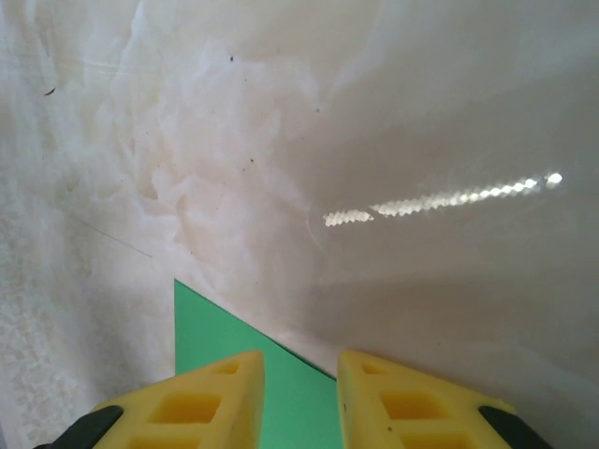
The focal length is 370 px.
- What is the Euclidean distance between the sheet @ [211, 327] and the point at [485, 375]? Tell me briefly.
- About 86 millimetres, straight-line.
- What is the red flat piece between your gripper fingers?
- The flat piece there is green, not red, and it looks like paper or card.
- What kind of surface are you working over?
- A glossy, pale marbled surface
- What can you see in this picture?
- My yellow gripper fingers are over a flat green piece with a straight edge, on a glossy, pale marbled surface with a streak of reflected light.
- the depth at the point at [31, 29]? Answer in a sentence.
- It's roughly 171 millimetres from the lens.
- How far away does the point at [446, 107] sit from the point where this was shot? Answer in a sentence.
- The point at [446, 107] sits about 65 millimetres away.
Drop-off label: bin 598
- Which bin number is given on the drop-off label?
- The drop-off label gives bin 598.
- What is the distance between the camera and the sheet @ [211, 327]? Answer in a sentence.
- The camera is 125 millimetres from the sheet @ [211, 327].
